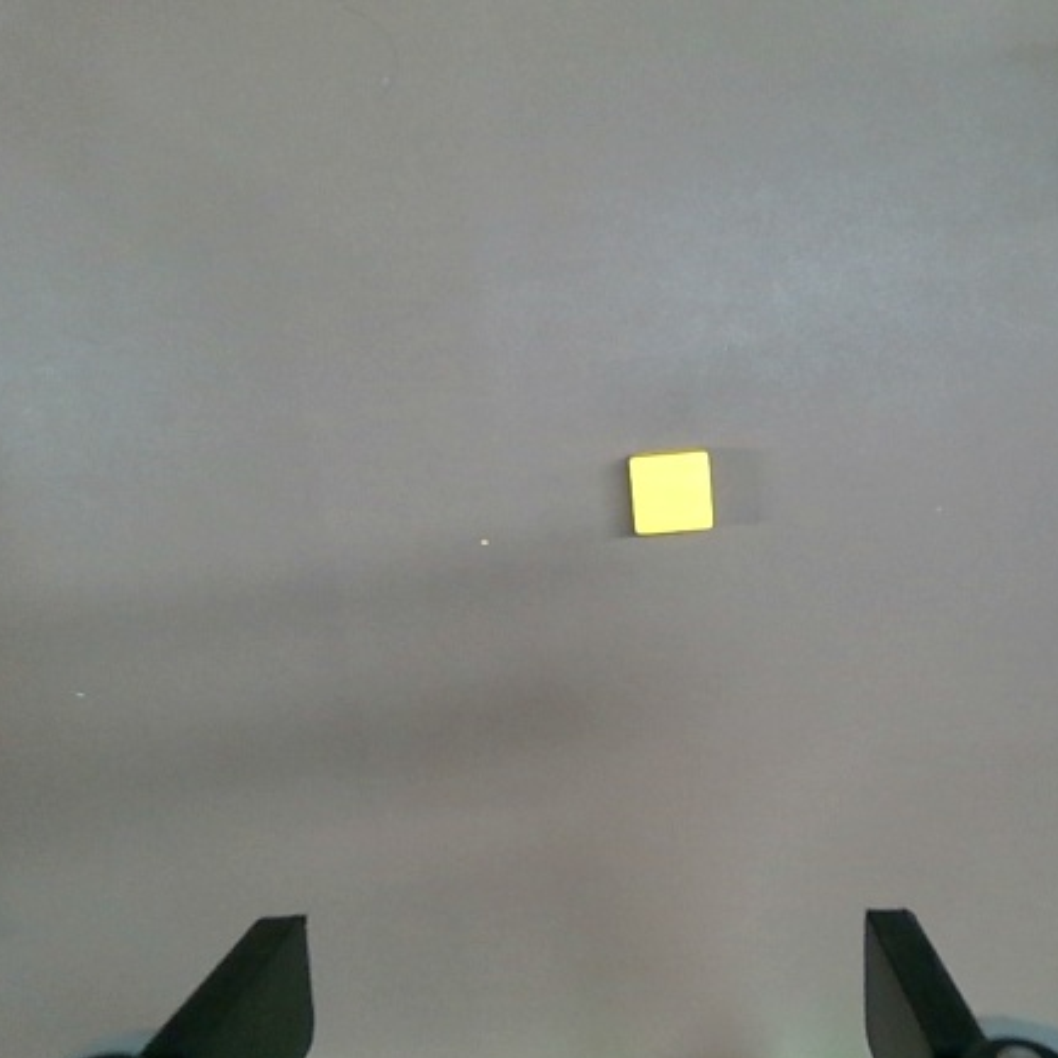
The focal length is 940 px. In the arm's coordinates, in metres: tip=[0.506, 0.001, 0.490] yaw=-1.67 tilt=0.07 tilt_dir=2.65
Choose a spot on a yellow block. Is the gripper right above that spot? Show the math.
Yellow block: at (674, 497)
Where the gripper would land: (647, 542)
Offset right in the image ~ 0.018 m
Offset up in the image ~ 0.035 m
Image right, in the arm's axes = (cos(yaw), sin(yaw)) = (cos(-1.67), sin(-1.67)) = (-0.099, -0.995)
Image up, in the arm's axes = (-sin(yaw), cos(yaw)) = (0.995, -0.099)
Move = offset right * image right + offset up * image up = 0.018 * (-0.099, -0.995) + 0.035 * (0.995, -0.099) = (0.033, -0.021) m
New position = tip + move = (0.506, 0.001) + (0.033, -0.021) = (0.539, -0.020) m
Length of the move = sqrt(0.033**2 + (-0.021)**2) = 0.039 m
Lined up (within 0.02 m)? 0.039 >= 0.02, so no
